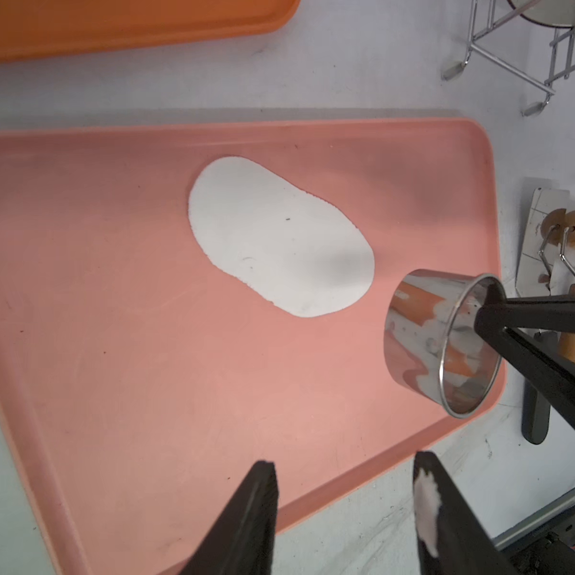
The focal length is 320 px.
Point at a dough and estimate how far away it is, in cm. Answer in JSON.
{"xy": [271, 234], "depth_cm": 22.9}
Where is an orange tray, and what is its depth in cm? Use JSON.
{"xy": [156, 380], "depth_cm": 20.6}
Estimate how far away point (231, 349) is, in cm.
22.5
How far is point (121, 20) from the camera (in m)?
0.18
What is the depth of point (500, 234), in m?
0.34
